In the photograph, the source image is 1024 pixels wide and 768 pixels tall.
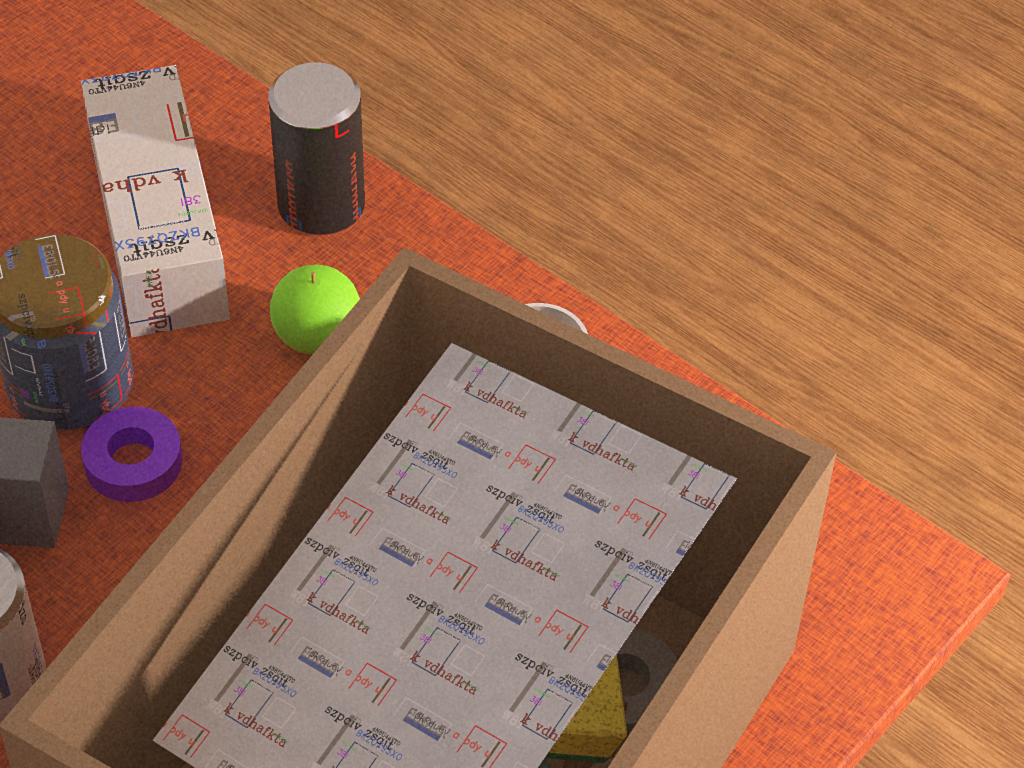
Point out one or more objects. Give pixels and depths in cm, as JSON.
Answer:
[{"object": "can", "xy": [317, 148], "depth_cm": 170.3}]

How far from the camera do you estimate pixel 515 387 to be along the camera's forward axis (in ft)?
4.647

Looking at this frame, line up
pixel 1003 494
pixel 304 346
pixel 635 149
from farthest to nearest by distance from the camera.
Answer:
1. pixel 635 149
2. pixel 1003 494
3. pixel 304 346

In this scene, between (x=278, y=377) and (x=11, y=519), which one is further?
(x=278, y=377)

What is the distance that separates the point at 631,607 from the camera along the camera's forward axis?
1316mm

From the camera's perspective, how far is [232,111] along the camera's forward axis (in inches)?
73.21

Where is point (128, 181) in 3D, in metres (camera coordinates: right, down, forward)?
(-0.277, -0.146, 1.719)

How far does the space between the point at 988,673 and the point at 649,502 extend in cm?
119.1

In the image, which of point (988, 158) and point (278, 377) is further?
point (988, 158)

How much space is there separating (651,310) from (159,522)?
119.7 cm

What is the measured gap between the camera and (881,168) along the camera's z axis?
2.878 metres

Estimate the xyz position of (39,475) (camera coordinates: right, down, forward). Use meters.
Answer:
(-0.306, 0.059, 1.545)

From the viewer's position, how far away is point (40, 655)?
4.966 feet

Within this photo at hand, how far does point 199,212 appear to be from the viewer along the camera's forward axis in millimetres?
1701

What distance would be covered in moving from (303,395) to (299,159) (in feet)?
1.132

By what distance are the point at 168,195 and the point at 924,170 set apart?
1.389 metres

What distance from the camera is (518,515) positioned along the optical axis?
1368 millimetres

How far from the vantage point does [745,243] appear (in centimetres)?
279.9
